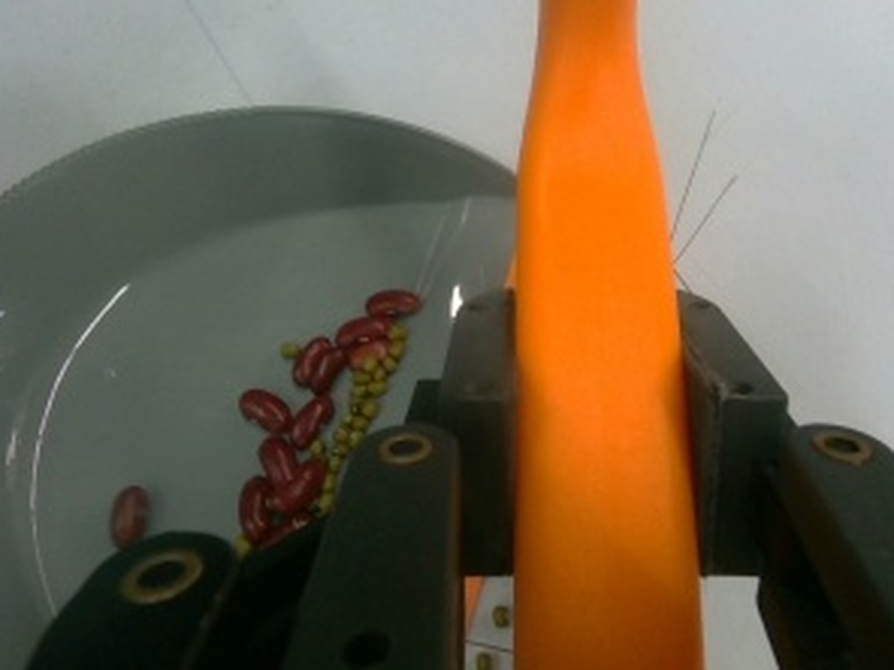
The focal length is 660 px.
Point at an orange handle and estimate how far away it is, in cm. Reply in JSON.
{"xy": [608, 559], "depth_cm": 7.5}
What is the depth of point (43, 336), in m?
0.181
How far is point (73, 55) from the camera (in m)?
0.253
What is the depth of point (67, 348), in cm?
18.7
